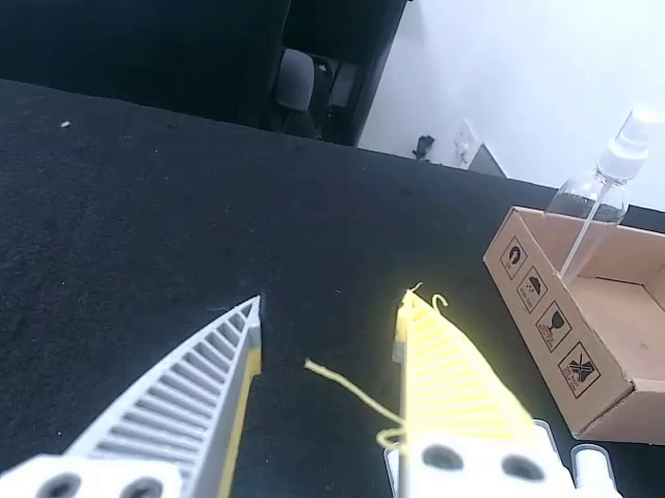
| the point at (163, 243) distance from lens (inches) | 11.8 |
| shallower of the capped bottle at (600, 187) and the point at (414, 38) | capped bottle at (600, 187) |
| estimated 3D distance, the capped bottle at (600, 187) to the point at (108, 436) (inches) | 11.9 |
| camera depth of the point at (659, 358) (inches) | 12.6 |
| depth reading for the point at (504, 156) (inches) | 51.5 |
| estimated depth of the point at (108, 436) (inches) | 3.0 |
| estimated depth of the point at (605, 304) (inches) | 14.0 |
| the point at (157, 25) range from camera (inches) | 24.5 |
